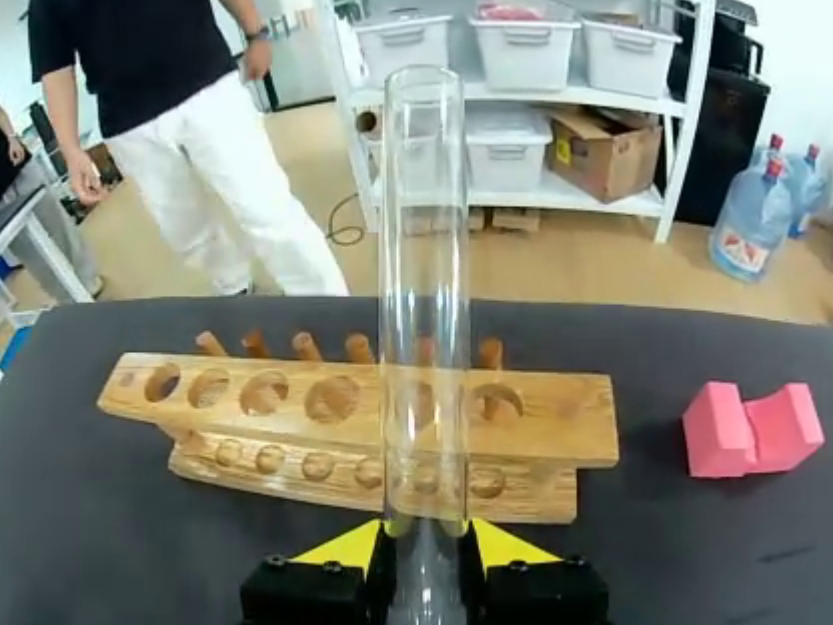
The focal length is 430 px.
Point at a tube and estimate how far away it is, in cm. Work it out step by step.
Pixel: (421, 155)
Edge pixels: (383, 411), (465, 411)
Size in pixels = 465 - 383 = 82 px
Actual size ≈ 2.0 cm
Distance from the camera = focal length × actual size / size in pixels = 430 × 2.0 / 82 = 10.5 cm
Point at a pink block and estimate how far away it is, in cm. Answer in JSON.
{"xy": [781, 419], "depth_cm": 18.5}
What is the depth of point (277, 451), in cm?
22.3
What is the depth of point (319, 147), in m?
2.210
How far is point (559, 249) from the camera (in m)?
1.465
